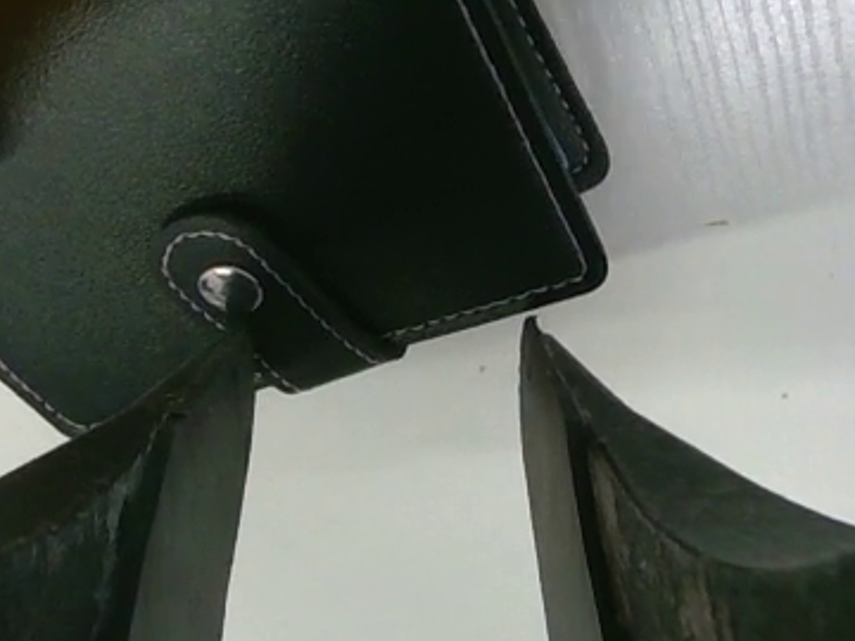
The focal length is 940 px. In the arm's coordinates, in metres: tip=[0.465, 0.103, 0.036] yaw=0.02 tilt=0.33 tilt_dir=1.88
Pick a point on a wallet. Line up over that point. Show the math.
Wallet: pixel (264, 100)
Spot straight below the gripper: (383, 353)
Error right in the image ≈ -0.015 m
Error up in the image ≈ 0.044 m
Image right, in the arm's axes = (cos(yaw), sin(yaw)) = (cos(0.02), sin(0.02)) = (1.000, 0.020)
Image up, in the arm's axes = (-sin(yaw), cos(yaw)) = (-0.020, 1.000)
Move = error right * image right + error up * image up = -0.015 * (1.000, 0.020) + 0.044 * (-0.020, 1.000) = (-0.016, 0.044) m
Target = tip + move = (0.465, 0.103) + (-0.016, 0.044) = (0.449, 0.147) m
Length of the move = sqrt((-0.016)^2 + 0.044^2) = 0.047 m
Already lined up (within 0.02 m)? 0.047 >= 0.02, so no
